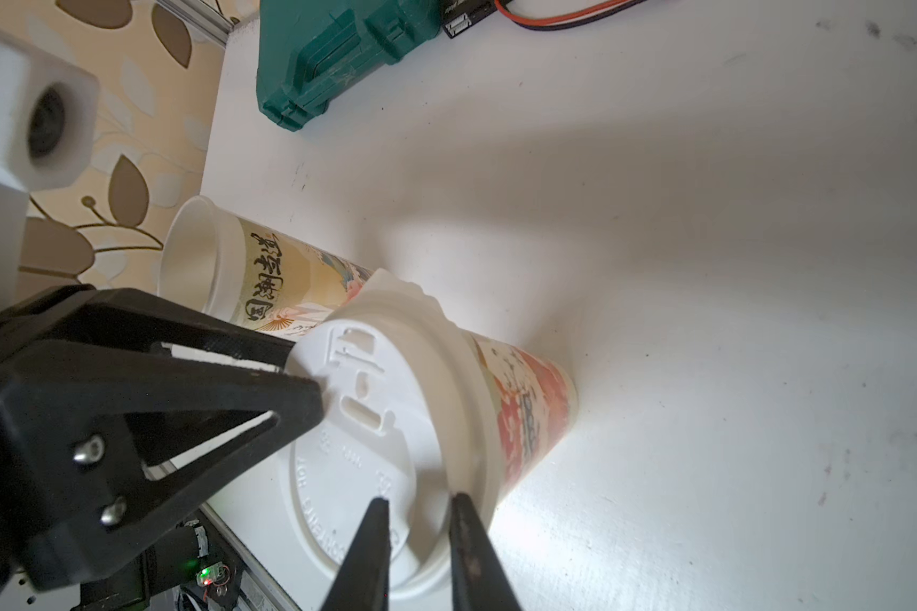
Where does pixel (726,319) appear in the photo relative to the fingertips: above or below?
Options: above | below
above
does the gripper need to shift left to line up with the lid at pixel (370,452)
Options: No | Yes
Yes
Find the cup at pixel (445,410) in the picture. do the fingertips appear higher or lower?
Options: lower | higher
lower
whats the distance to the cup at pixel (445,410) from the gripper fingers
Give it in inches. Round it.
1 inch
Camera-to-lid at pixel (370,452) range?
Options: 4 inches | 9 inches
4 inches
